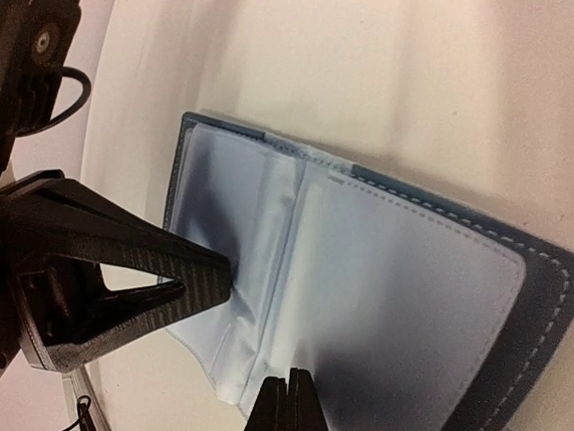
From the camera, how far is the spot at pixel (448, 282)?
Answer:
Close to 68 millimetres.
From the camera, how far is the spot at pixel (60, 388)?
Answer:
Close to 477 millimetres.
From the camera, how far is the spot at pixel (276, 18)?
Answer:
Close to 117 millimetres.
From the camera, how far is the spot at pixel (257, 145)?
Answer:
Close to 117 millimetres.
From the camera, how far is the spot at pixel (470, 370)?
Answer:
Close to 63 millimetres.
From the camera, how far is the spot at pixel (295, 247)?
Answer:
Close to 102 millimetres.
